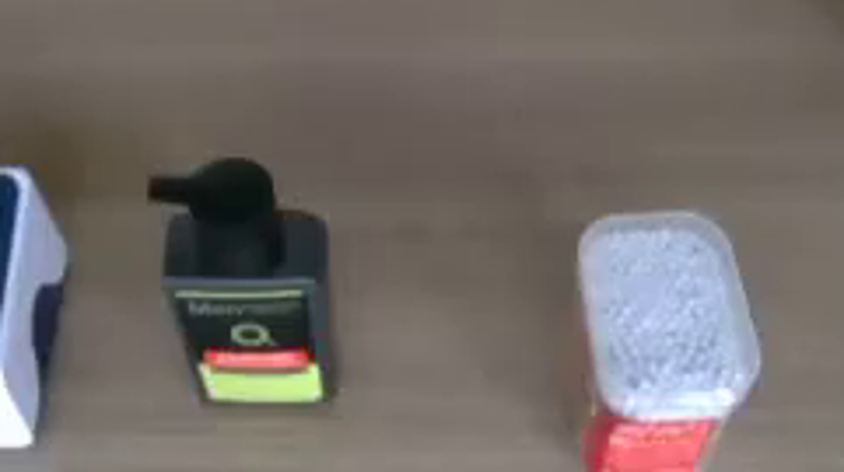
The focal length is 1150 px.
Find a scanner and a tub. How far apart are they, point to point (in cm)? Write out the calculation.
Scanner: pixel (8, 361), depth ≈ 46.8 cm
Tub: pixel (663, 344), depth ≈ 43.4 cm
Difference in the image plane ≈ 25.7 cm
Depth difference = 46.8 - 43.4 = 3.4 cm
Straight-line distance = sqrt(difference in the image plane^2 + depth difference^2) = sqrt(25.7^2 + 3.4^2) = 25.9 cm
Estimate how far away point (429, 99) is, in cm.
61.3
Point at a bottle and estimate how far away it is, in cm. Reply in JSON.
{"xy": [250, 295], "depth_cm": 42.5}
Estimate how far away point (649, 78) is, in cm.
61.5
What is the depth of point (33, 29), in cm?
65.7
